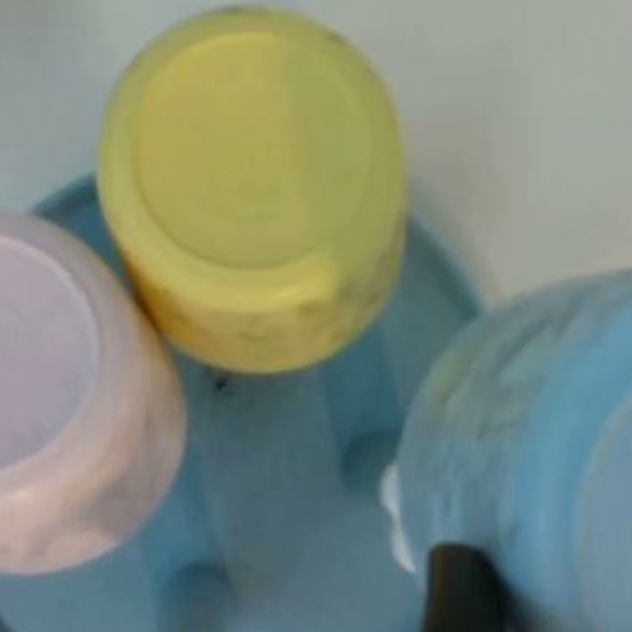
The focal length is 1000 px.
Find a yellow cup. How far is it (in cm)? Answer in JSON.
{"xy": [250, 172], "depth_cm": 19.3}
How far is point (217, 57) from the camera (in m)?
0.193
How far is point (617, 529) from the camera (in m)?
0.104
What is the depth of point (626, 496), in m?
0.104
